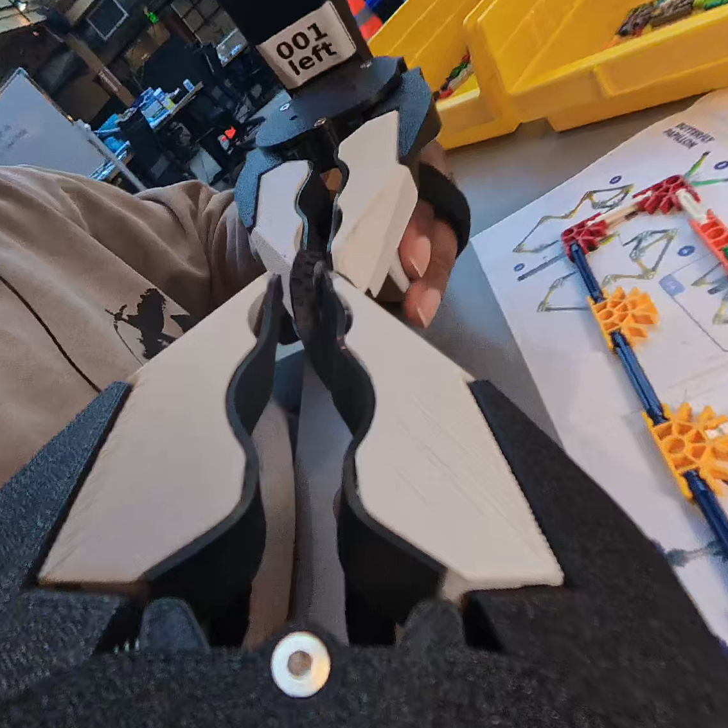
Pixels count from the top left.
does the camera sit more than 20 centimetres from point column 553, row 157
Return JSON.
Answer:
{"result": true}
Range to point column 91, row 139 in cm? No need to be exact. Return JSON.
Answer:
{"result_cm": 262}
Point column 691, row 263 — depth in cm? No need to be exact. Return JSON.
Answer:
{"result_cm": 25}
